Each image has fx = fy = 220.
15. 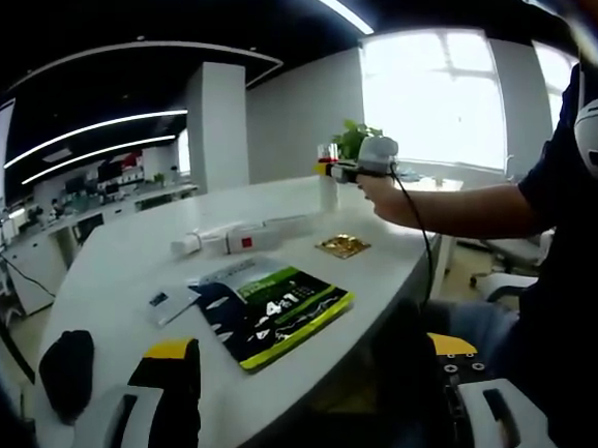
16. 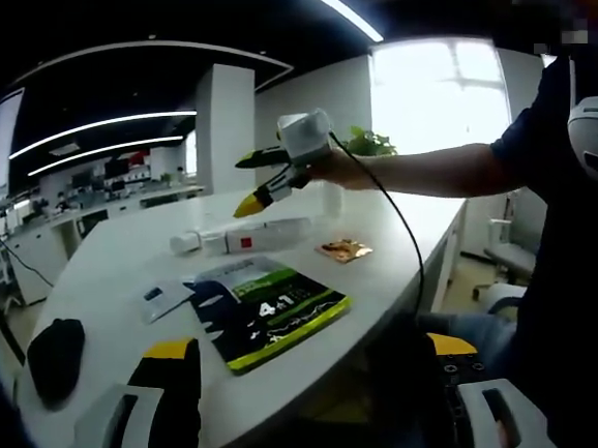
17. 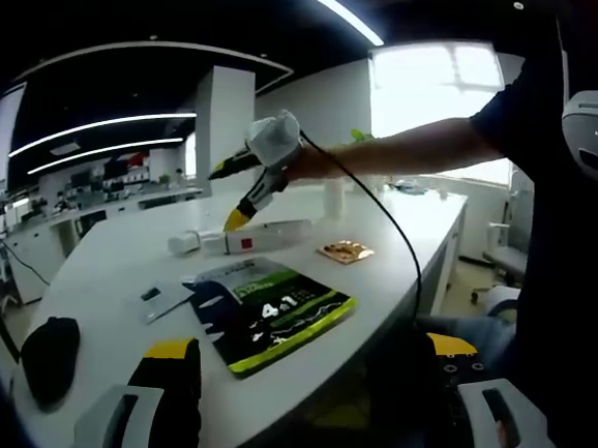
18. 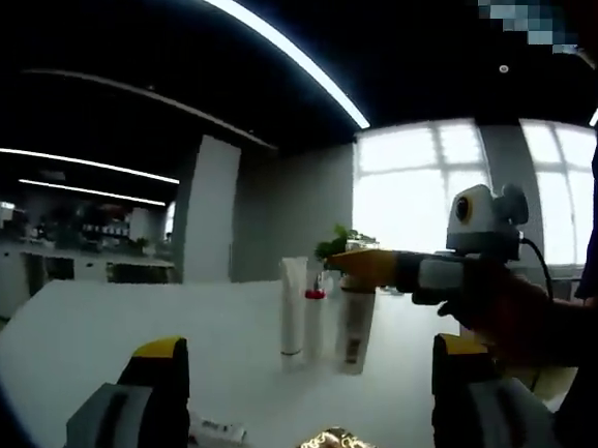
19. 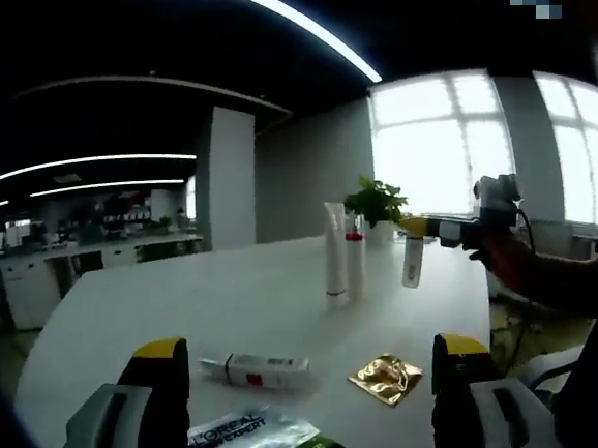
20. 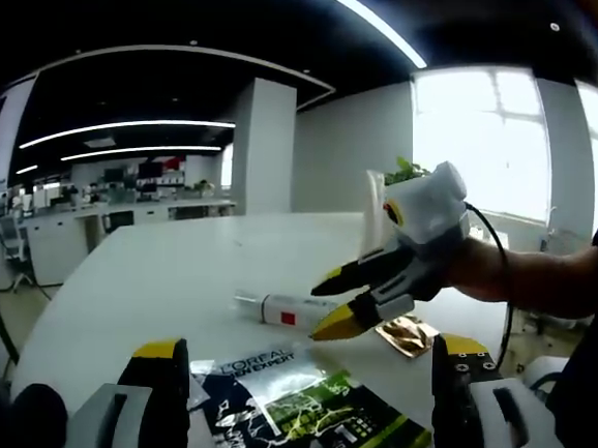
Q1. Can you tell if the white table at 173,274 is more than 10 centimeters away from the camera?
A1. yes

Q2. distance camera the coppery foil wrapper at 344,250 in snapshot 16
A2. about 30.3 centimeters

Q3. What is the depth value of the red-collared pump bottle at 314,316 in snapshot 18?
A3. about 35.2 centimeters

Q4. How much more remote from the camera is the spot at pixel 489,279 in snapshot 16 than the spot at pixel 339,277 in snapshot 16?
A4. about 112.4 centimeters

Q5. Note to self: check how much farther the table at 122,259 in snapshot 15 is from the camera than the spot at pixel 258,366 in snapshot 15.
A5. about 19.8 centimeters

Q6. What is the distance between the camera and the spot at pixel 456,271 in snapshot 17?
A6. about 168.7 centimeters

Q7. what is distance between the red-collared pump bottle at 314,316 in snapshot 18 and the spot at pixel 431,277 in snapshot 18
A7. about 26.5 centimeters

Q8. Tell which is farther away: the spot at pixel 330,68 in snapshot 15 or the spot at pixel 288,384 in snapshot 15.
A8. the spot at pixel 330,68 in snapshot 15

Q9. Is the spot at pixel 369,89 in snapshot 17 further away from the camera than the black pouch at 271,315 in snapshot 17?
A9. yes

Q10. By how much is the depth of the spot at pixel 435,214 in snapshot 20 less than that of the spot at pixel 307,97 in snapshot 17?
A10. 280.8 centimeters

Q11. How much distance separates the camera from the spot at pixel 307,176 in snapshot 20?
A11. about 381.5 centimeters

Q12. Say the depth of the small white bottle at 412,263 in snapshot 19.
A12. about 29.8 centimeters

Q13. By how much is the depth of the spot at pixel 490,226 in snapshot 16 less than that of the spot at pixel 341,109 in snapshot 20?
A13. 196.2 centimeters

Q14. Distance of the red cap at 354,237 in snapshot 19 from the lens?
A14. about 39.6 centimeters

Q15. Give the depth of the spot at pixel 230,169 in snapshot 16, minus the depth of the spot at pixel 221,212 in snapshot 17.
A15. 225.3 centimeters

